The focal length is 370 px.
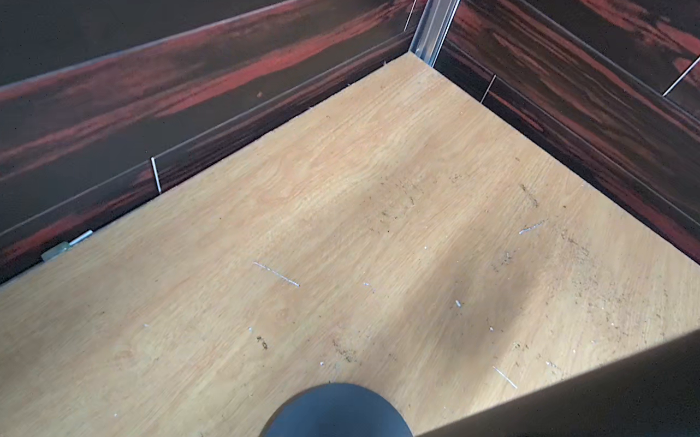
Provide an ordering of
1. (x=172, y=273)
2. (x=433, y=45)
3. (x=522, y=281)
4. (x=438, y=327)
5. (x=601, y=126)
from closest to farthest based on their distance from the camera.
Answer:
1. (x=172, y=273)
2. (x=438, y=327)
3. (x=522, y=281)
4. (x=601, y=126)
5. (x=433, y=45)

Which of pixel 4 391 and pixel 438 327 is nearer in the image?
pixel 4 391

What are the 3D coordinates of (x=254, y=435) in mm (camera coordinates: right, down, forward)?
(-75, 163, 291)

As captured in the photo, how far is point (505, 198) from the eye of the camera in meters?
0.512

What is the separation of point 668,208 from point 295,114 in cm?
59.8

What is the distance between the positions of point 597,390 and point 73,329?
36.6cm

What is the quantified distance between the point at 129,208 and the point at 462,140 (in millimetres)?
443

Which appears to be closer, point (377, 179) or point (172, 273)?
point (172, 273)

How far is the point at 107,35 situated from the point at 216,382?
0.250 metres

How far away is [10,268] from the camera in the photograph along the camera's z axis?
1.078 ft

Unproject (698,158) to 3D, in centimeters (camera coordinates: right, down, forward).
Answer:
(51.0, -8.3, 49.7)

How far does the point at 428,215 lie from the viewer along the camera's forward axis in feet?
1.516

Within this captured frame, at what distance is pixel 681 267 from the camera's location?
51.6 cm

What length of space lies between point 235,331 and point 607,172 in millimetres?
614

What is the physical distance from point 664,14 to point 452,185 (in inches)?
13.25

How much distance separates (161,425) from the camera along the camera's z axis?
0.283m

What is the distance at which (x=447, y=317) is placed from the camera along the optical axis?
15.15 inches

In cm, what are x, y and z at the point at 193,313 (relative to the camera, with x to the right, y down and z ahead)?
(-13.7, 8.0, 33.5)

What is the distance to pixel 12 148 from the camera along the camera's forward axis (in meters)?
0.273

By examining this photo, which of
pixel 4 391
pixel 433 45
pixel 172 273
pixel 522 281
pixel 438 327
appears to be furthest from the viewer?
pixel 433 45

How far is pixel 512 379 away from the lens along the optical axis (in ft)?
1.177

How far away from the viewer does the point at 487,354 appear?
1.213 feet

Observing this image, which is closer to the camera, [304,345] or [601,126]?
[304,345]
